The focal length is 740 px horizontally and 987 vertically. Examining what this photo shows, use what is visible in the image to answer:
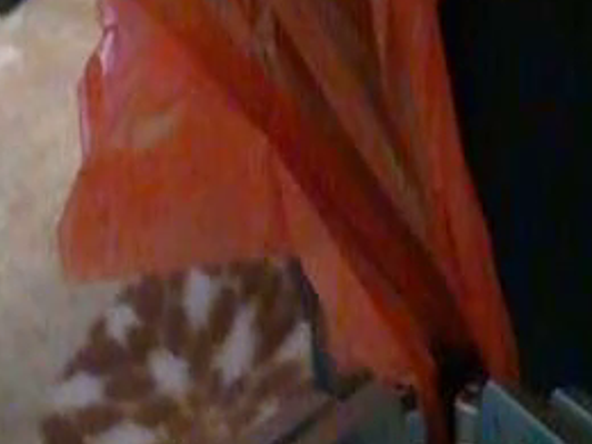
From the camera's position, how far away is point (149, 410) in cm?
42.1

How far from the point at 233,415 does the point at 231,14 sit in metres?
0.25

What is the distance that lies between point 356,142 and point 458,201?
0.087ft

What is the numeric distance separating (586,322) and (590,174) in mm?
49

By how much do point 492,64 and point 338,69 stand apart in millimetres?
41

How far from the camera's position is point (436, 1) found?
0.533 feet

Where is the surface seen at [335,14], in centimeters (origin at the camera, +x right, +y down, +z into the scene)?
(0.9, -3.5, 16.6)

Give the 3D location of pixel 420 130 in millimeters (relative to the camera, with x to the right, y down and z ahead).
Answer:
(29, -16, 167)

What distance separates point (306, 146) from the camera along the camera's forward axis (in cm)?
18.3

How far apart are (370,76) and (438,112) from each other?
0.02 metres

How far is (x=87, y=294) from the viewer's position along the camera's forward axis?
0.48m

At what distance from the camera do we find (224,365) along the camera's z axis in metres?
0.42

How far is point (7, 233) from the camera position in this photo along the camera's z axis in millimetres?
538

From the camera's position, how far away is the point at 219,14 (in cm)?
18.0

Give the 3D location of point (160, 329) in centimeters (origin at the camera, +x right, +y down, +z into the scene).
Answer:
(-7.7, 4.5, 45.0)

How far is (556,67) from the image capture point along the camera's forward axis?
0.18m

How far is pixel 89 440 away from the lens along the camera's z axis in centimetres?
42.4

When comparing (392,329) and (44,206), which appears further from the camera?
(44,206)

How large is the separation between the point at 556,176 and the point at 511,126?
0.82 inches
